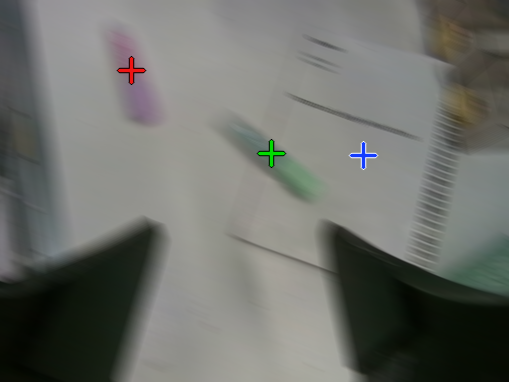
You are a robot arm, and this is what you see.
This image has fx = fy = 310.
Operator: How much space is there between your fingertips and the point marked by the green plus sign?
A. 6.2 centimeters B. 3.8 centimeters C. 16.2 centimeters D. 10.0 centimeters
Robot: C
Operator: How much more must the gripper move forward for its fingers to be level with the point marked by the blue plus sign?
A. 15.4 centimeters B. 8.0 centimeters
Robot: A
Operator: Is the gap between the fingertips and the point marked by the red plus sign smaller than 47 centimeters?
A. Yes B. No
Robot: A
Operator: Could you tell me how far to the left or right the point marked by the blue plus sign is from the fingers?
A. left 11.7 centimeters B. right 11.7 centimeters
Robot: B
